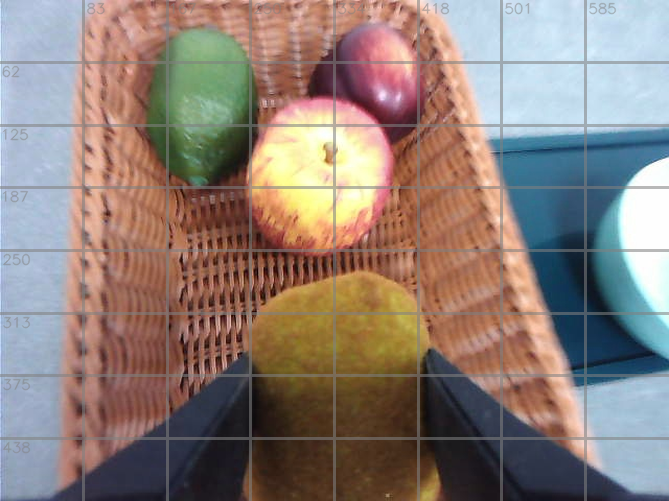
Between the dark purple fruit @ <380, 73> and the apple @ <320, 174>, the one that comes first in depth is the apple.
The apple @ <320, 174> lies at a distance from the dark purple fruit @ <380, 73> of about 7.1 cm.
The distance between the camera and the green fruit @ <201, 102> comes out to 22.9 cm.
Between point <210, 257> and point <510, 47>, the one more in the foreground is point <210, 257>.
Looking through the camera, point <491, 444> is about 7.9 cm away.
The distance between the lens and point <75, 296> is 18.8 cm.
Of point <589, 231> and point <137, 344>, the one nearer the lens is point <137, 344>.
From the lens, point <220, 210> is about 26.4 cm away.
